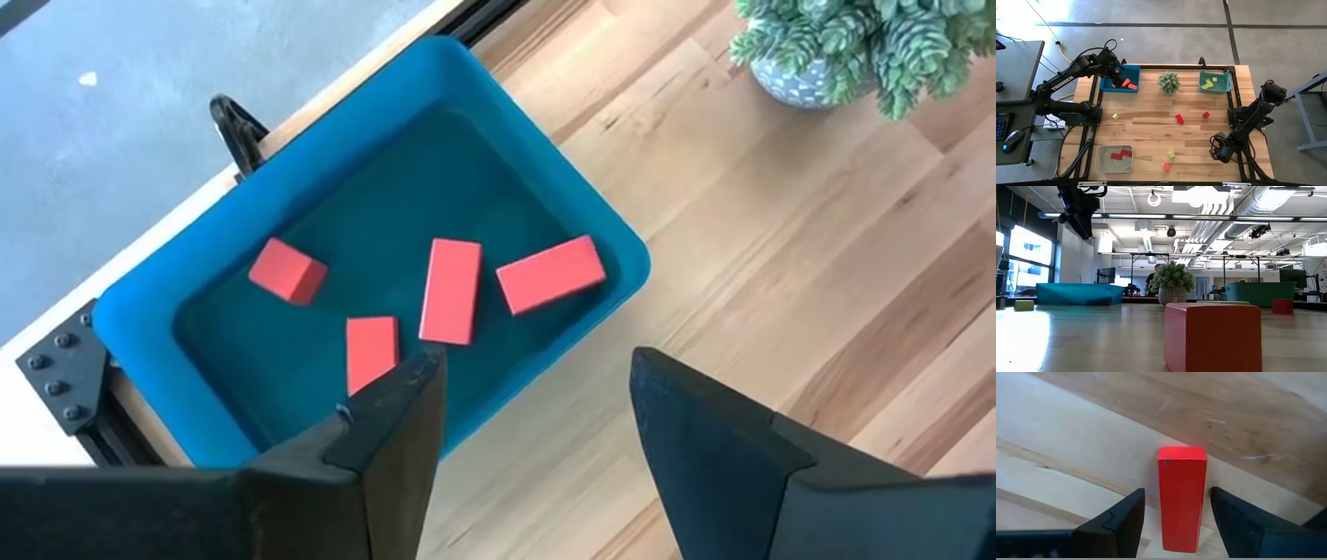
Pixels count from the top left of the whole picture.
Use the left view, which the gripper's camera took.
Vertical misalignment, gripper frame, to the blue bin at (514, 171): how much and which way (centimetres)? Format: JSON Positive means down.

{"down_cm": -1.1}

Looking down the gripper's axis, how far ahead of the tips is the blue bin at (514, 171) (centimetres)? Format: JSON

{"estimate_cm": 25.0}

How far do I need to slide sideways to line up with the blue bin at (514, 171) (centimetres)? Format: JSON Count right as positive.

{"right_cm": -0.2}

